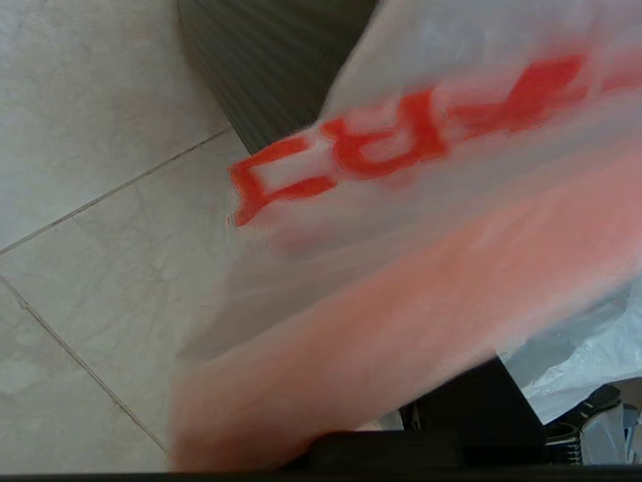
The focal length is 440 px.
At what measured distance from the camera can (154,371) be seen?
41.1 centimetres

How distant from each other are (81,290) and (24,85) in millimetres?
157

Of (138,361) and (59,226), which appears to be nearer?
(59,226)

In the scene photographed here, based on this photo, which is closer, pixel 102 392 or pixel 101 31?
pixel 101 31

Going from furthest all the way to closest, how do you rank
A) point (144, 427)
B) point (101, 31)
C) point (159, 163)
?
1. point (144, 427)
2. point (159, 163)
3. point (101, 31)

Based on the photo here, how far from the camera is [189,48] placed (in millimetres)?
336

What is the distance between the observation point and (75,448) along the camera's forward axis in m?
0.390

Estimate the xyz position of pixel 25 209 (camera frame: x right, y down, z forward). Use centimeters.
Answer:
(-21.5, -2.3, 31.2)

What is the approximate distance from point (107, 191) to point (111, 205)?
0.012m

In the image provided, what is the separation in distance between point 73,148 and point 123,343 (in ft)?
0.566

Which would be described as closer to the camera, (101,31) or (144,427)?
(101,31)

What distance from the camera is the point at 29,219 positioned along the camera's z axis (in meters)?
0.315

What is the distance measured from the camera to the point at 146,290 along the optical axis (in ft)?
1.251

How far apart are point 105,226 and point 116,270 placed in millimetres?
40

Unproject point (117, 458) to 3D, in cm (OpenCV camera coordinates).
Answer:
(-19.9, 21.2, 41.7)

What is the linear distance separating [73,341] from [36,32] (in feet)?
0.771

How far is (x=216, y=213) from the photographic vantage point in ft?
1.306

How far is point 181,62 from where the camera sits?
34.3 cm

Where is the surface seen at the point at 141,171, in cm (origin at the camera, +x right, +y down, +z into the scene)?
(-14.5, -5.6, 34.9)

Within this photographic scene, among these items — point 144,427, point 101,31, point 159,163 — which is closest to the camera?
point 101,31

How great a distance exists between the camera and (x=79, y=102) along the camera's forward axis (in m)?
0.312

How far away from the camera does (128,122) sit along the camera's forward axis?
33.3cm

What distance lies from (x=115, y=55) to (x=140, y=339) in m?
0.238
